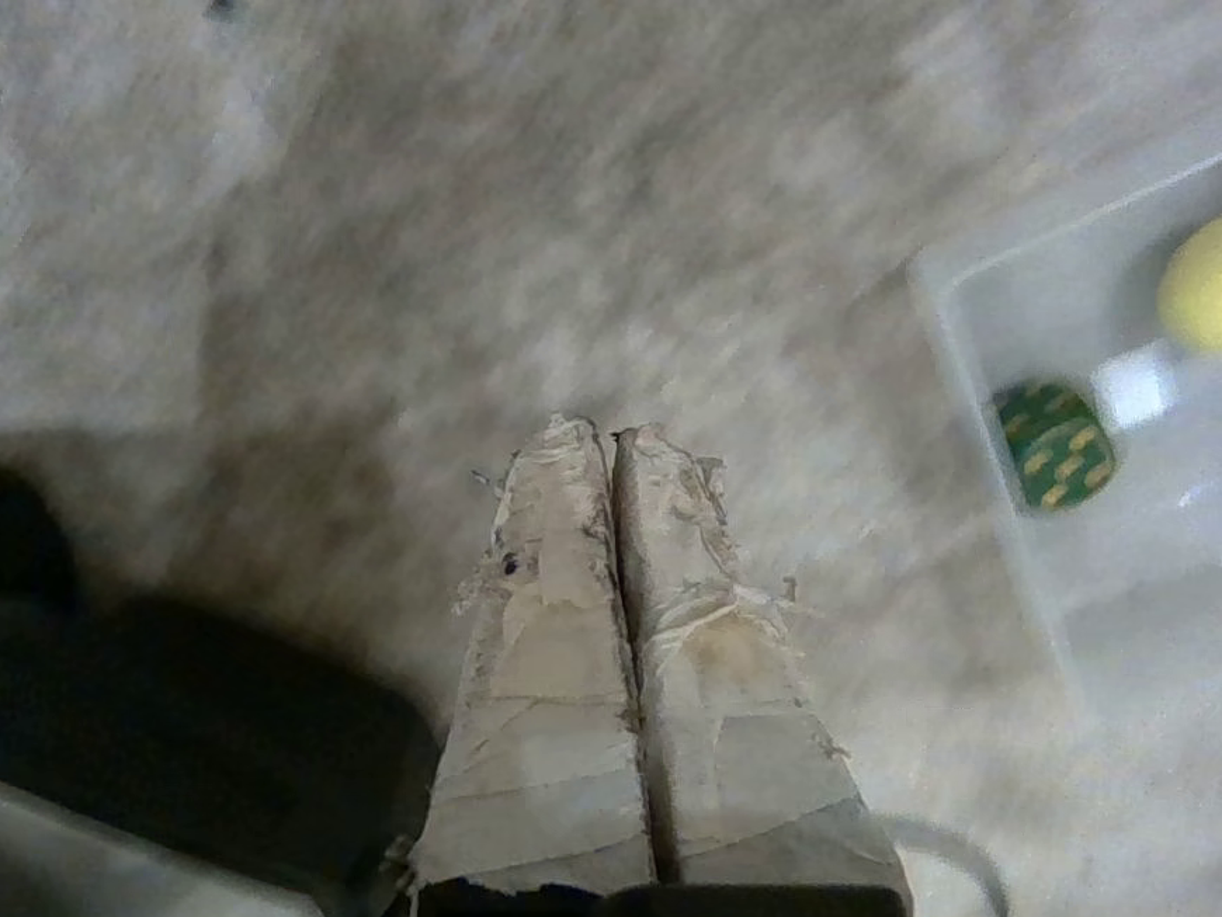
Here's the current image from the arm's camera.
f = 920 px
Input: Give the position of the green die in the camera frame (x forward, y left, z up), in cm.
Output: (42.6, -24.4, 2.9)
